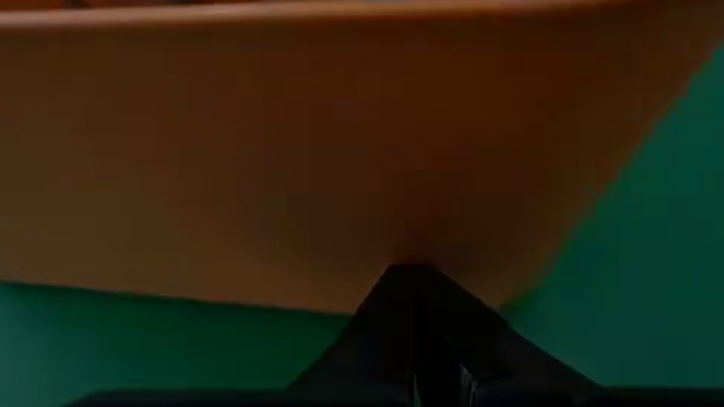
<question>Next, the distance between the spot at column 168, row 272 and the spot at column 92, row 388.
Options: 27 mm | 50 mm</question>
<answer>50 mm</answer>
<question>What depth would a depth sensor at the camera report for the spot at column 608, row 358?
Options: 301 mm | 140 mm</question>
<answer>140 mm</answer>
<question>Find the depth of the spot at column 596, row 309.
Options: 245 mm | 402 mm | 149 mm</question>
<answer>149 mm</answer>
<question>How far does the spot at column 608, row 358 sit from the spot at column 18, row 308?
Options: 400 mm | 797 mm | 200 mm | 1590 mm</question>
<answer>200 mm</answer>
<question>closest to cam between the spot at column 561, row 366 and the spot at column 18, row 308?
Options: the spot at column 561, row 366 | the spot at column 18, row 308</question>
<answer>the spot at column 561, row 366</answer>
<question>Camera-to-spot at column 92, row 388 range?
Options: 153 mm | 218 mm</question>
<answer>153 mm</answer>
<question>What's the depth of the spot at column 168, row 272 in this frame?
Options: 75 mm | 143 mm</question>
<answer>143 mm</answer>
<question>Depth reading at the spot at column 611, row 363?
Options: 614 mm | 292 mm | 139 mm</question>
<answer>139 mm</answer>
